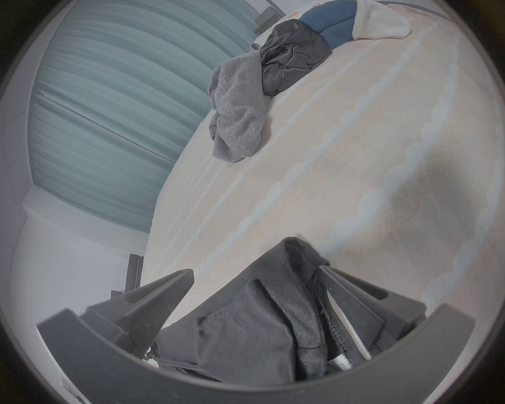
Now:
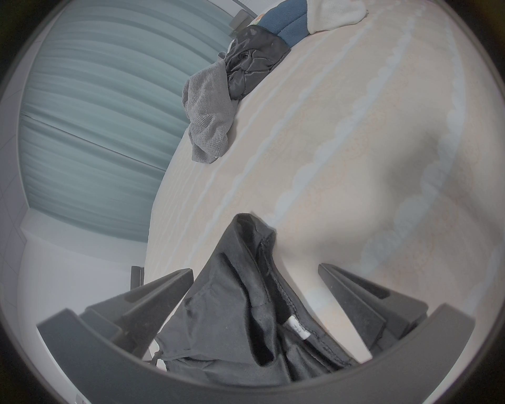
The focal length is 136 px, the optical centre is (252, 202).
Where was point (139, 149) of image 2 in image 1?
[150, 138]
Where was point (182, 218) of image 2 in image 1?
[194, 219]
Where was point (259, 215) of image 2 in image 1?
[309, 240]
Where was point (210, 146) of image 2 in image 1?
[240, 143]
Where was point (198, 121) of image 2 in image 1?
[229, 113]
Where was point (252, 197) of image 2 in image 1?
[299, 215]
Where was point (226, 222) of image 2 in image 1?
[257, 239]
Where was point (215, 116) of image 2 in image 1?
[249, 109]
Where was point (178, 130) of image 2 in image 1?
[191, 123]
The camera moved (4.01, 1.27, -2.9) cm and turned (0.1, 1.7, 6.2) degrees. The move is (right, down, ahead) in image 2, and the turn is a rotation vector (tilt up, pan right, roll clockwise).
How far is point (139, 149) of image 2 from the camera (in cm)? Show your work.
Same point in image 1: (150, 138)
Lens distortion: too large to triangulate
Depth by eye: about 110.5 cm
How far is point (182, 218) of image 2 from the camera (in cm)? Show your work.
Same point in image 1: (194, 219)
Lens distortion: small
Corrected for the turn = (194, 219) rotated by (-0.1, -1.7, -6.2) degrees = (191, 226)
Disparity in x = 191 - 182 = 9 px, too small to triangulate
Depth by eye: about 31.8 cm
